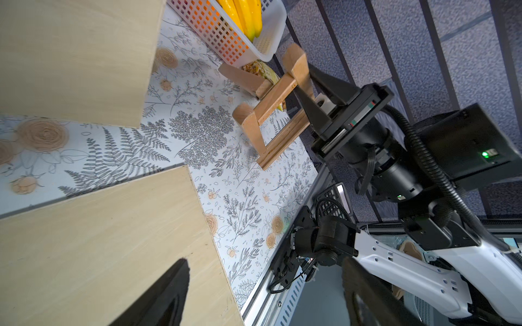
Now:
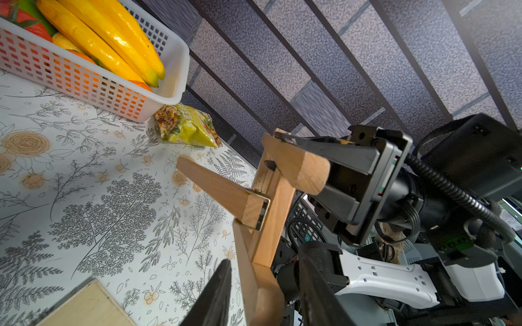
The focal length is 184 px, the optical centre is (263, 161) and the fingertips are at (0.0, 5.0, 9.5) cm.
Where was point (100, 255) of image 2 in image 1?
[190, 152]
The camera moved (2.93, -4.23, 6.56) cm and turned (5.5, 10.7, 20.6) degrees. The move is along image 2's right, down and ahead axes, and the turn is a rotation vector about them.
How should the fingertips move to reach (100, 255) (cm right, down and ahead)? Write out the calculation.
In image 1: (190, 152)
Lens distortion: small
With the camera's turn undone = (190, 152) rotated by (-5.5, -10.7, -20.6) degrees = (152, 205)
Shift in x = 152 - 100 = 52 px
Pixels from centre = 152 - 263 = -111 px
Depth = (focal length · move right - pixels from centre · move ahead) / shift = (184 · 2.93 - (-111) · 6.56) / 52 = (539.12 - (-728.16)) / 52 = 1267.28 / 52 = 24.4 cm
Right of the camera ≈ -21.7 cm
Down from the camera ≈ 11.7 cm
Offset = (right, down, depth) - fingertips = (-21.7, 11.7, 24.4) - (0.0, 5.0, 9.5) = (-21.7, 6.7, 14.9) cm
Between the fingers? no
